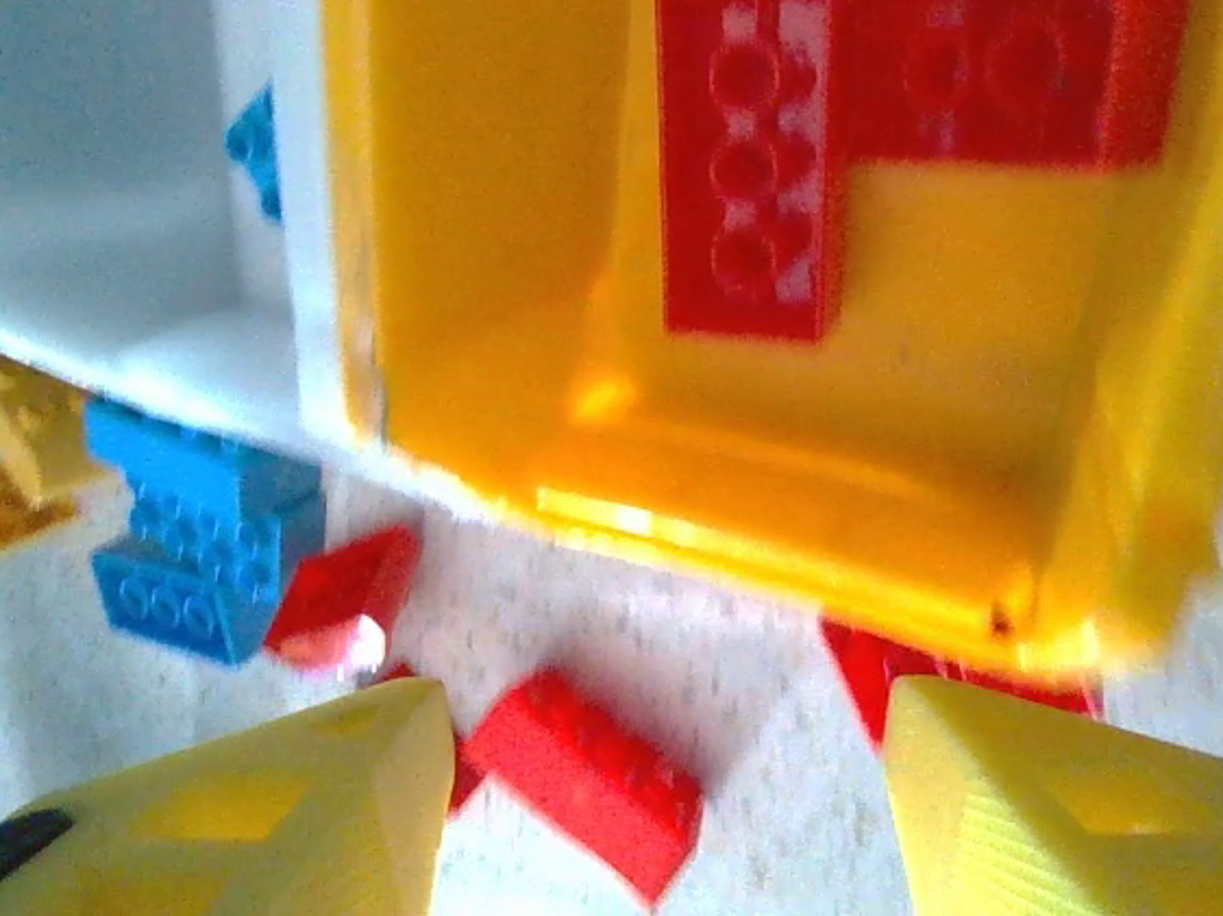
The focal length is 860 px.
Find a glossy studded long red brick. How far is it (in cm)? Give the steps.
Pixel: (575, 764)
Edges: (498, 703), (689, 854)
Span in pixels = sqrt((689 - 498)**2 + (854 - 703)**2) = 243 px
Physical span ~ 6.2 cm
Depth = focal length * physical span / span in pixels = 860 * 6.2 / 243 = 21.9 cm
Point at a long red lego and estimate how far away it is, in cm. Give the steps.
Pixel: (749, 51)
Edges: (662, 161), (845, 161)
Span in pixels = 845 - 662 = 183 px
Physical span ~ 3.1 cm
Depth = focal length * physical span / span in pixels = 860 * 3.1 / 183 = 14.6 cm
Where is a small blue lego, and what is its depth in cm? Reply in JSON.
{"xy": [251, 131], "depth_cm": 20.0}
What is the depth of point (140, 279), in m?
0.217
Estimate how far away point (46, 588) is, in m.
0.358
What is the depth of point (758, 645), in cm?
21.7
